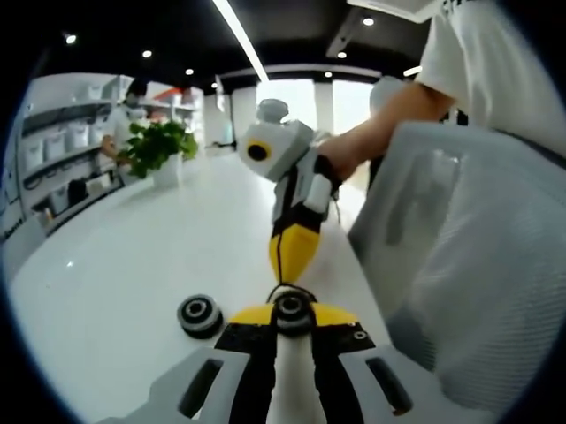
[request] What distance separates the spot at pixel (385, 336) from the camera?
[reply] From the lens, the spot at pixel (385, 336) is about 12.0 centimetres away.
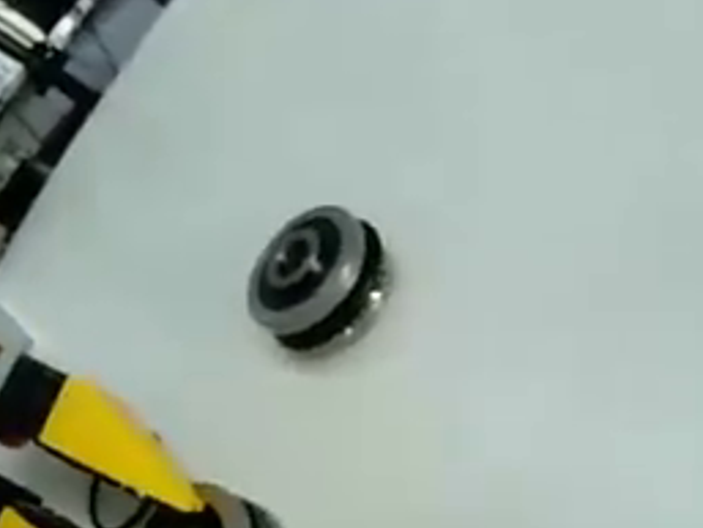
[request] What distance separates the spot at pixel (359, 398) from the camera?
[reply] From the lens, the spot at pixel (359, 398) is about 14.9 centimetres away.
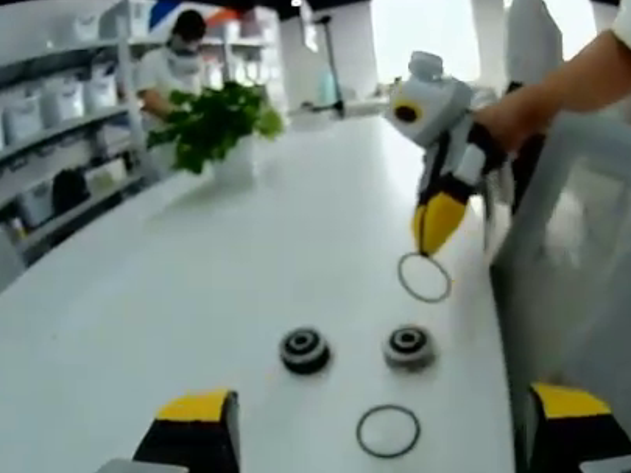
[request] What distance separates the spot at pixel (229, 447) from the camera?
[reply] From the lens, the spot at pixel (229, 447) is about 8.5 centimetres away.
